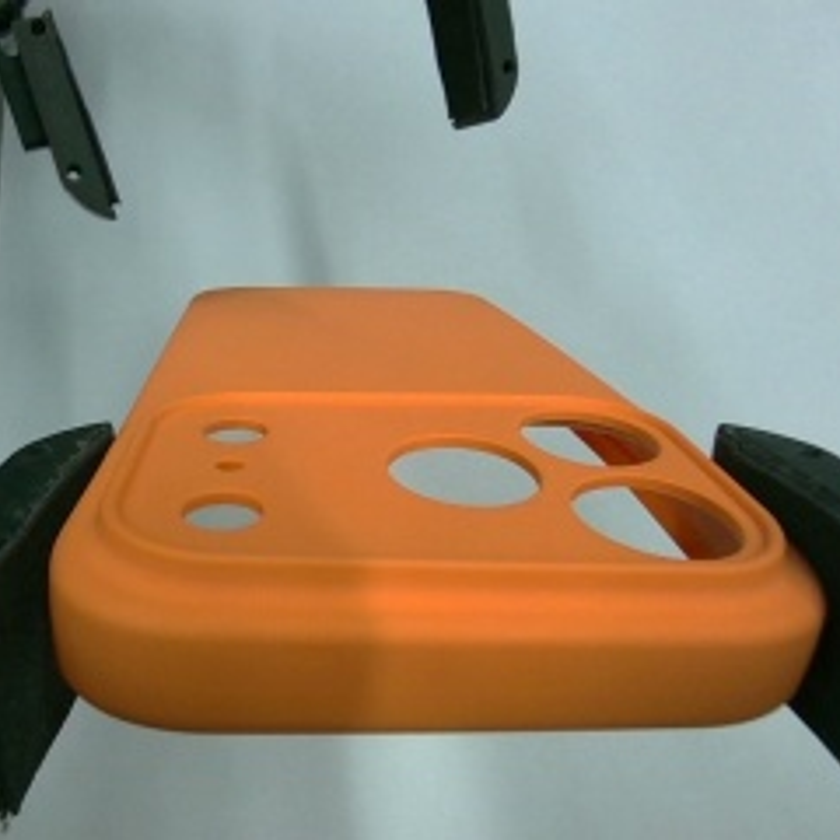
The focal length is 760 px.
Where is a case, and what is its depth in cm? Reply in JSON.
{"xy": [428, 526], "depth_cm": 7.0}
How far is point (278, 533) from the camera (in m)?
0.07
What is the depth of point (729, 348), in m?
0.30
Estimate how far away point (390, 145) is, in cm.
32.9
